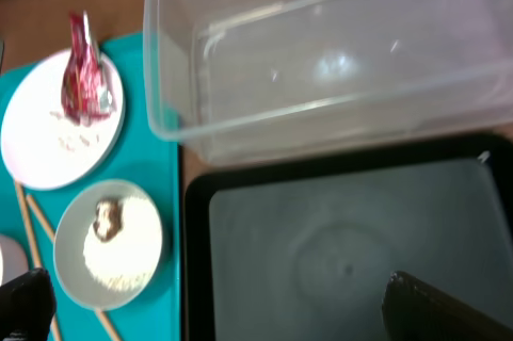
Relative to the gripper, how far over to the left or right is the plate at pixel (54, 150)? [m] Left by 0.206 meters.
How should I move, left or right, to get my gripper in line with the tray at pixel (140, 162)? Left.
How far to the left or right of where the gripper is pointing is the bowl at pixel (90, 294)? [m] Left by 0.123 meters.
